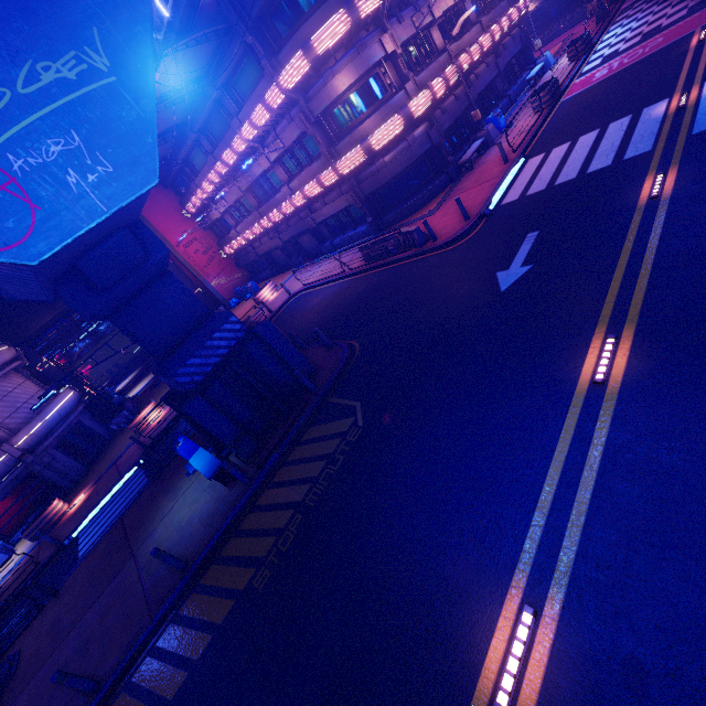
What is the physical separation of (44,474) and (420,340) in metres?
26.1

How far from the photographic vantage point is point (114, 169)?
25.3 ft

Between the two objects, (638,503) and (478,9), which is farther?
(478,9)

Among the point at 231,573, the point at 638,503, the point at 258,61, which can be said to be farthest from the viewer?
the point at 258,61

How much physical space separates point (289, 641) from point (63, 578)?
13248 mm

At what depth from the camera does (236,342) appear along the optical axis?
12273mm

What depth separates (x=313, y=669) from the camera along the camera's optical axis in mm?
5887

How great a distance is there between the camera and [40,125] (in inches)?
274

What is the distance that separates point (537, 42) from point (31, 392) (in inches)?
1671

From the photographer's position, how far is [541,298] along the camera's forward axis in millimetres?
9008

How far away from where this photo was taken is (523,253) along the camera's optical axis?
11.0 meters

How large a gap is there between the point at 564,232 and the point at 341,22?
1402cm

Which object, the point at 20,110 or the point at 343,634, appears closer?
the point at 343,634

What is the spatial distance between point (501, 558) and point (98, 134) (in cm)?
1118

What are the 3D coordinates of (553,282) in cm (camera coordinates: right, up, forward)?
(518, 181, 914)

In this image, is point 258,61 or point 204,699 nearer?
point 204,699

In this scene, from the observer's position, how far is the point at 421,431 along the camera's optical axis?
27.0ft

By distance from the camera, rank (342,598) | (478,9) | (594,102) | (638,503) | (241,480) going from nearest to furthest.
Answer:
(638,503)
(342,598)
(241,480)
(594,102)
(478,9)

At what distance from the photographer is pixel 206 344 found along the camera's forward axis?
11656mm

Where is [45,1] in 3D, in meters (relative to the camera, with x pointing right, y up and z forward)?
(-6.14, 7.02, 7.05)

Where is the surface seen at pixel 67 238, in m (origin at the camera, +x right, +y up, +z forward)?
(-5.82, 2.33, 7.20)

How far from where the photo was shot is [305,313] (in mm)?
20297

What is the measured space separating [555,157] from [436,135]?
23.1ft
